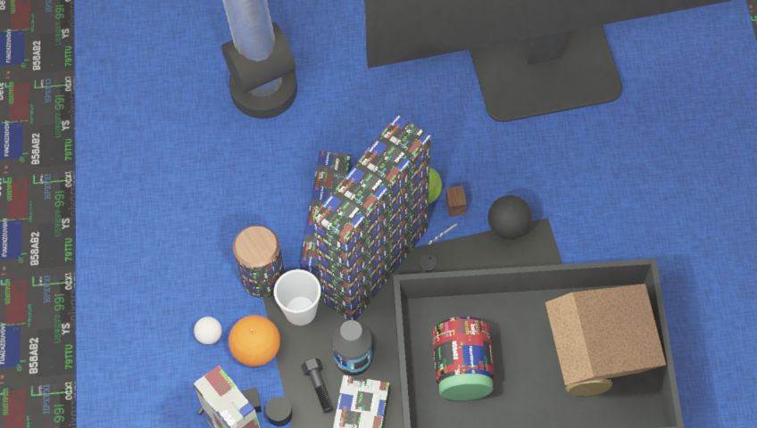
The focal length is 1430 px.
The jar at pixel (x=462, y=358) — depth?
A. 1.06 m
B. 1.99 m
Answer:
B. 1.99 m
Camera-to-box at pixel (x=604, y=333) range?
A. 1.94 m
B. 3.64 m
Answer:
A. 1.94 m
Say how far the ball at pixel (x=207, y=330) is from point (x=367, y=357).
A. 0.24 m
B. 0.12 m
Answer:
A. 0.24 m
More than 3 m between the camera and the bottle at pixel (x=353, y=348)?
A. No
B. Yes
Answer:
A. No
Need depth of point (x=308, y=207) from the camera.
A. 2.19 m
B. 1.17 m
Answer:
A. 2.19 m
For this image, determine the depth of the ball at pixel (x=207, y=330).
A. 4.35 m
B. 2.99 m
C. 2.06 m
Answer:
C. 2.06 m
